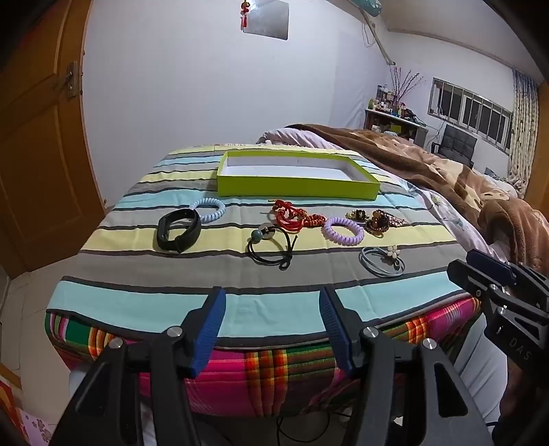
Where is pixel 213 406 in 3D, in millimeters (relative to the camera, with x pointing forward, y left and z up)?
(119, 45, -133)

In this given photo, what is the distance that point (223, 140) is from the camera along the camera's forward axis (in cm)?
137.8

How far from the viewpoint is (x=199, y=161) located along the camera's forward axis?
457mm

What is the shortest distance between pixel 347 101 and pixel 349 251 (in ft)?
7.44

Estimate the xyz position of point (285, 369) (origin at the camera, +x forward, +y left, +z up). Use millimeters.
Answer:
(130, -11, -97)

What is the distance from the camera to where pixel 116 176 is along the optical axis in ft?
3.45

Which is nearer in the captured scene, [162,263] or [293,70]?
[162,263]

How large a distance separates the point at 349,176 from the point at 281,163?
0.498ft

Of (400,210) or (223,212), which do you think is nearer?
(223,212)

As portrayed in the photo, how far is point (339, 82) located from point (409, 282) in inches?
86.21

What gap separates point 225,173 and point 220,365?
0.35 metres

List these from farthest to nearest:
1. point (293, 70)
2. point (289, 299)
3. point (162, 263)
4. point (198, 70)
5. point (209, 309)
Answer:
point (293, 70) → point (198, 70) → point (162, 263) → point (289, 299) → point (209, 309)

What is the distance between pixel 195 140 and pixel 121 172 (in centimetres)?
54.2

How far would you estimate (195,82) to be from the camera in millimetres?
1015

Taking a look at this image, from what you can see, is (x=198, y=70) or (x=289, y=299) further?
(x=198, y=70)

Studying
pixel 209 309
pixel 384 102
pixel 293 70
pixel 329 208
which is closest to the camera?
pixel 209 309

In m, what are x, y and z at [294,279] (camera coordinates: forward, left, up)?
(0.194, -0.021, -0.041)

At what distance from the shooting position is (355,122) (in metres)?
2.07

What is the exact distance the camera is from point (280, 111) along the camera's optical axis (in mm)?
1487

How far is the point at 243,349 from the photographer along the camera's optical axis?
0.446 ft

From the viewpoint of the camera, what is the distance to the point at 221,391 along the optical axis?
4.70 inches

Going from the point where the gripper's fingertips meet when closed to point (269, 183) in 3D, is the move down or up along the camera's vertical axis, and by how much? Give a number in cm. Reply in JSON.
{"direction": "up", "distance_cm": 11.3}

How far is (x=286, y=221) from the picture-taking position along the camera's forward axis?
10.26 inches

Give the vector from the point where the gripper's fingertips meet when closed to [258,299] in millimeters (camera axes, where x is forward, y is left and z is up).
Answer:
(43, 11, -19)

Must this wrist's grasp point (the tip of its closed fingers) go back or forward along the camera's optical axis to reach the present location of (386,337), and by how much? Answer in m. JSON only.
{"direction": "back", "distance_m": 0.062}

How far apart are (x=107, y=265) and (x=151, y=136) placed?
1.24 metres

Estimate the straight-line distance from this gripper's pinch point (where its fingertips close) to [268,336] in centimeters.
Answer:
4.3
